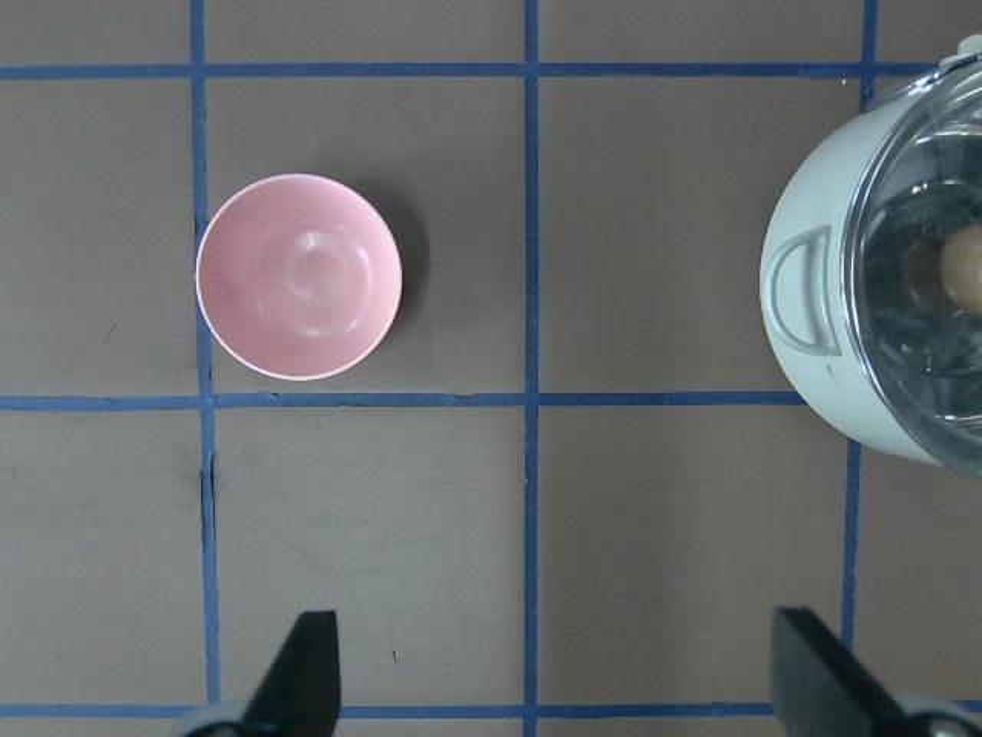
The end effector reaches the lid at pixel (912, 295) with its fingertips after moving 0.269 m right, 0.074 m up and 0.326 m forward.
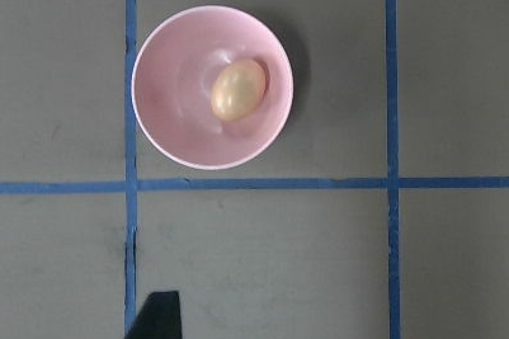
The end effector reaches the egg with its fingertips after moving 0.071 m left, 0.025 m up and 0.318 m forward.
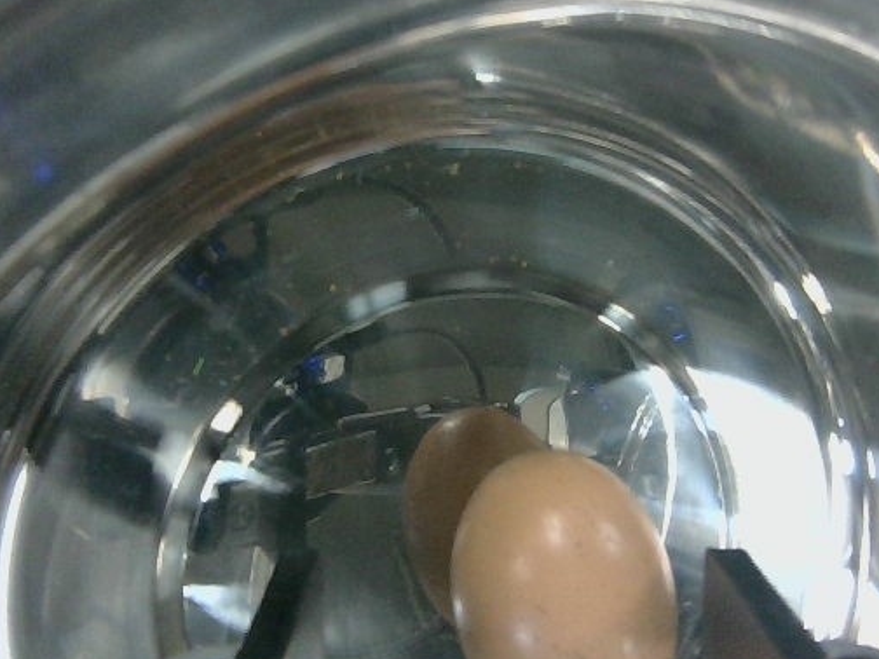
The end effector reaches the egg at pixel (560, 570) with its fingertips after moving 0.006 m right, 0.015 m up and 0.027 m back.
